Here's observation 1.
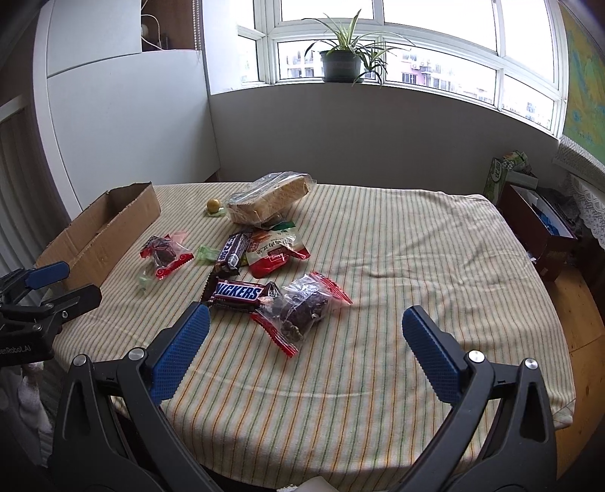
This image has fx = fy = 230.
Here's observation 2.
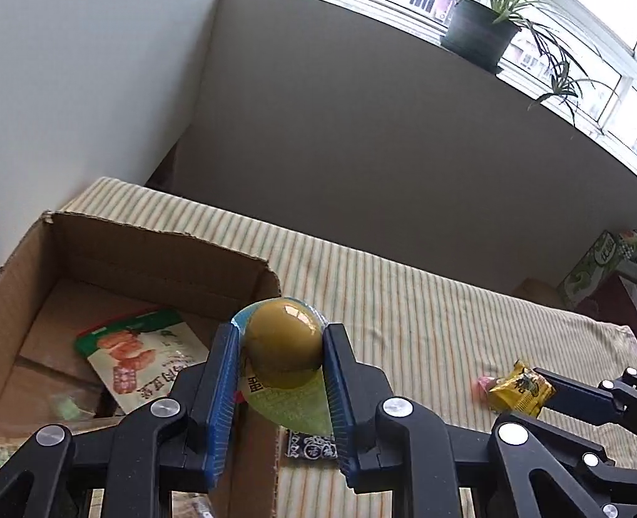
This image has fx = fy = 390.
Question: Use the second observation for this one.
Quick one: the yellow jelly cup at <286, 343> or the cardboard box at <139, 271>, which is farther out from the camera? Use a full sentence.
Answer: Between the cardboard box at <139, 271> and the yellow jelly cup at <286, 343>, the object deeper in the scene is the cardboard box.

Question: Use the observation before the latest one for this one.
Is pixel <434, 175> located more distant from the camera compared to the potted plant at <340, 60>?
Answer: Yep.

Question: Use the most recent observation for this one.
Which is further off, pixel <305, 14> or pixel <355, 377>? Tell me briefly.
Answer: For pixel <305, 14> versus pixel <355, 377>, the deeper object is pixel <305, 14>.

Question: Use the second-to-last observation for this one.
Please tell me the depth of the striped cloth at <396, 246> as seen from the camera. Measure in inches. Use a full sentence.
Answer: Measured from the camera, the striped cloth at <396, 246> is 11.2 inches away.

